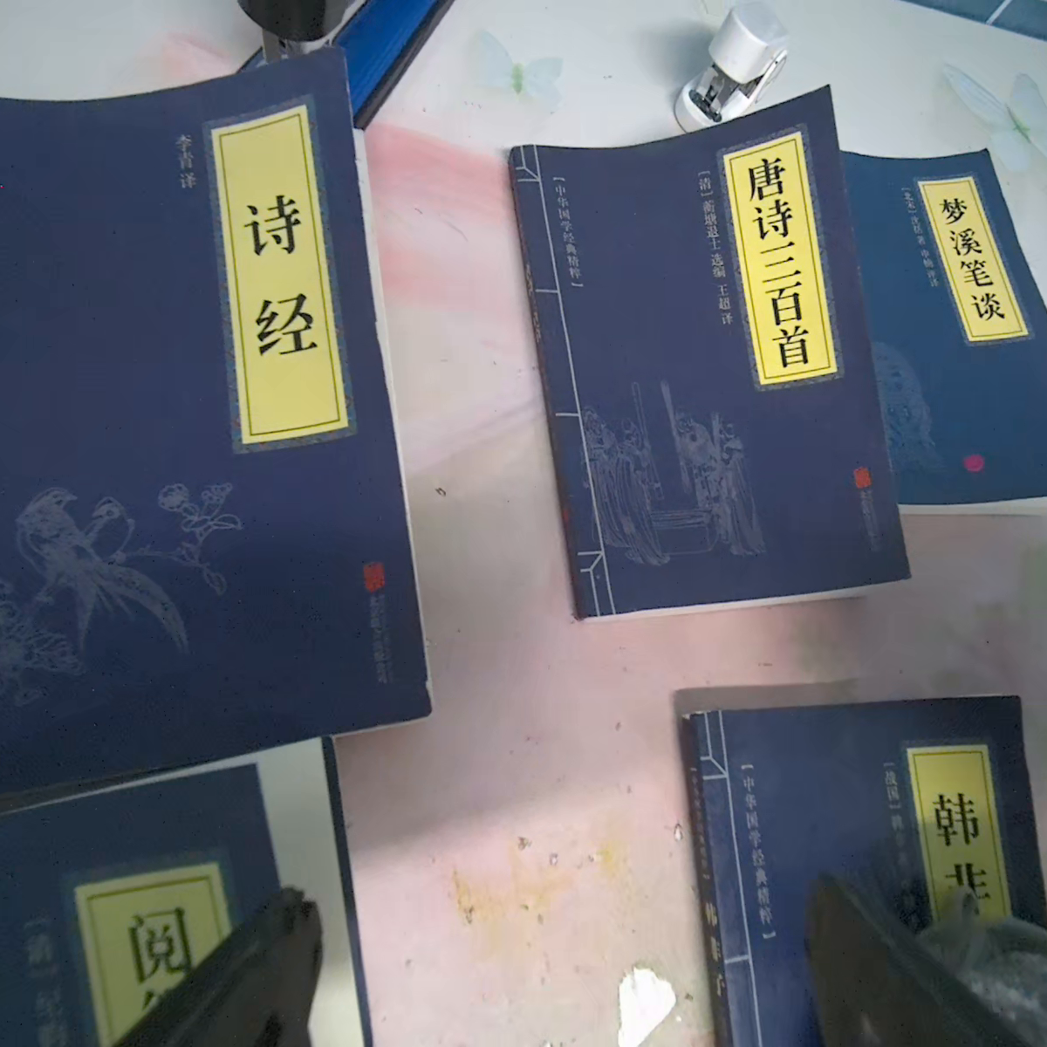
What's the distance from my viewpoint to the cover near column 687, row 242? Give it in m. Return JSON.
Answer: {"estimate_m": 0.231}
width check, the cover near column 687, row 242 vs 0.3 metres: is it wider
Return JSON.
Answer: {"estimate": false}
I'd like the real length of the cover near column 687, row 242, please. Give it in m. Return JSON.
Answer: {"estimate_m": 0.176}
